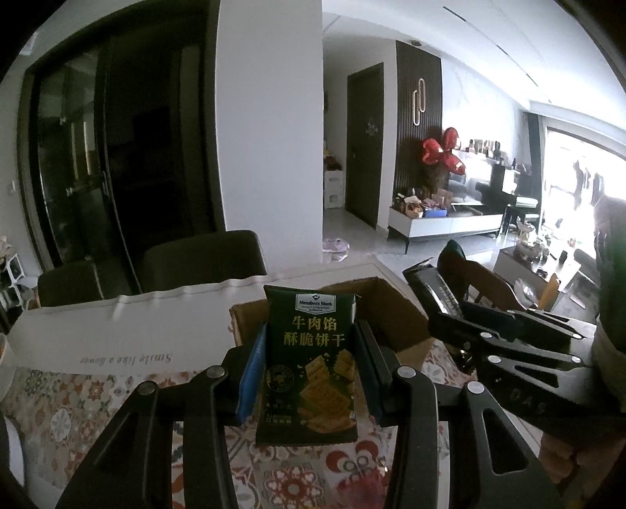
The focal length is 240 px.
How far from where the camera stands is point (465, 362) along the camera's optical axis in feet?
0.37

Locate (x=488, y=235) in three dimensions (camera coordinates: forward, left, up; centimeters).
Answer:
(284.6, -265.8, 44.9)

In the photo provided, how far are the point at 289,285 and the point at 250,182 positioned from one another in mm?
842

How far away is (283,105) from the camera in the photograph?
1073 millimetres

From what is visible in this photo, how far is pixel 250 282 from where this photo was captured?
62.5 cm

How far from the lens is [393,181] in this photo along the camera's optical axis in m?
2.37

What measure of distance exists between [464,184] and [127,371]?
11.406ft

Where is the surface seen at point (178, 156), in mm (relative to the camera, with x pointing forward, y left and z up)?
(1157, 771, 647)

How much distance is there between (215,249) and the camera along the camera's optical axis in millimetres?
643

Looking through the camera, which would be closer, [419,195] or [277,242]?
[277,242]

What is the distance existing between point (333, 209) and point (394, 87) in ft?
6.75

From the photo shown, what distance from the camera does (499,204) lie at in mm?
2668

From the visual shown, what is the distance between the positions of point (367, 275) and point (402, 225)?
1.87m

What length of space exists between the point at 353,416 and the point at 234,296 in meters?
0.52

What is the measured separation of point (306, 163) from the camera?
1.28 metres

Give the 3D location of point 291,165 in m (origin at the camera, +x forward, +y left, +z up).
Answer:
(1.259, 0.102, 0.561)

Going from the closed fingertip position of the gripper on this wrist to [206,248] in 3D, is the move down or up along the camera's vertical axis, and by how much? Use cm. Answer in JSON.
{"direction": "up", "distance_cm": 8.3}

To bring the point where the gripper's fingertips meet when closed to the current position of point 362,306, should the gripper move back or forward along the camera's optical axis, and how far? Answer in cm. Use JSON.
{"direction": "forward", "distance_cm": 25.5}

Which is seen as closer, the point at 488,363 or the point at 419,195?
the point at 488,363

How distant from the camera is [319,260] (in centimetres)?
163.2

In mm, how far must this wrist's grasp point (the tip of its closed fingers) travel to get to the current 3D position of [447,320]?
88

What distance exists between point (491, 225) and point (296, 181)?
2.96m

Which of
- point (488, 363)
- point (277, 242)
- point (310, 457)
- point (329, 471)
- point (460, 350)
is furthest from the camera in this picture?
point (277, 242)

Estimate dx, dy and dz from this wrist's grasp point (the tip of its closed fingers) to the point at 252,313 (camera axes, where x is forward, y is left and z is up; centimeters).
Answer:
(18.5, 7.7, -2.9)

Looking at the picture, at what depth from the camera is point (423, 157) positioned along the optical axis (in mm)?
2200

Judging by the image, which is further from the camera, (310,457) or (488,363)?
(310,457)

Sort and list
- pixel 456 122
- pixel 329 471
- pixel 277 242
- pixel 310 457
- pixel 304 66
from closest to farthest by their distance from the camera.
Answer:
pixel 329 471
pixel 310 457
pixel 304 66
pixel 277 242
pixel 456 122
